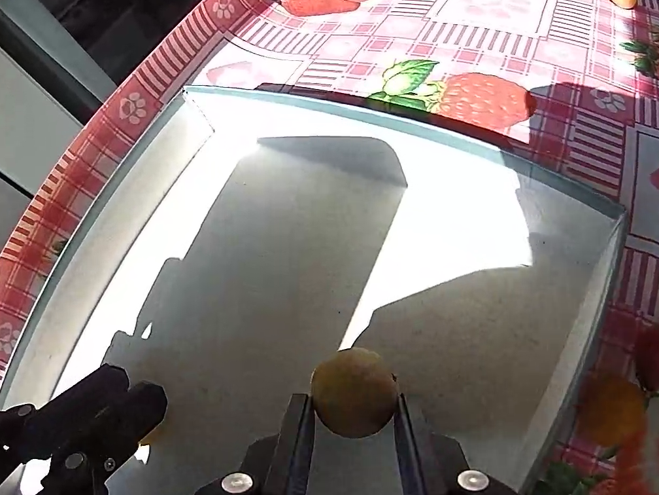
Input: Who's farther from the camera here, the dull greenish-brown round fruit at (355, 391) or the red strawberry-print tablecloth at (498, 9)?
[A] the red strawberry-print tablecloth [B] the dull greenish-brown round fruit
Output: A
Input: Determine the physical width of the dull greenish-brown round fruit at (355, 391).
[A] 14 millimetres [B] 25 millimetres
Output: B
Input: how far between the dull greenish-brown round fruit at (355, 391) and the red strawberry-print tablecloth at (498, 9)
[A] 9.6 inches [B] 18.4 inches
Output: A
